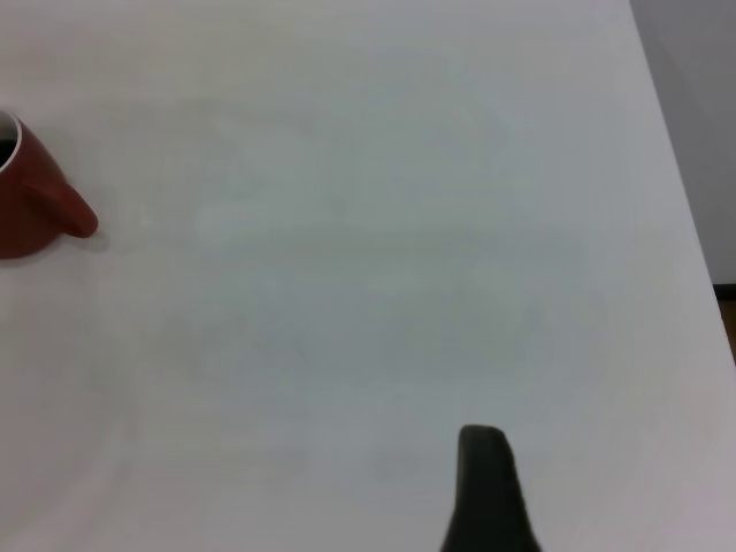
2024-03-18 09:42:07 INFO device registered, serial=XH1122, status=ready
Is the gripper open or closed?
It can't be told for sure, as only one dark finger-like shape is in view at the bottom edge.
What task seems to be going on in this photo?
Possibly reaching for something on a table, though it's unclear
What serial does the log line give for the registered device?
The serial given is XH1122.
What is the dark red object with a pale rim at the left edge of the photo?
It looks like a mug, partly cut off by the edge of the photo.
Determine the distance from the cup at (29, 197) to the surface at (130, 114).
14.1 cm
Estimate the camera's range to the surface at (130, 114).
61.1 cm
Is the cup at (29, 197) in excess of 30 cm from the lens?
yep
Give the depth of the surface at (602, 332) relative to the camera.
51.9 cm
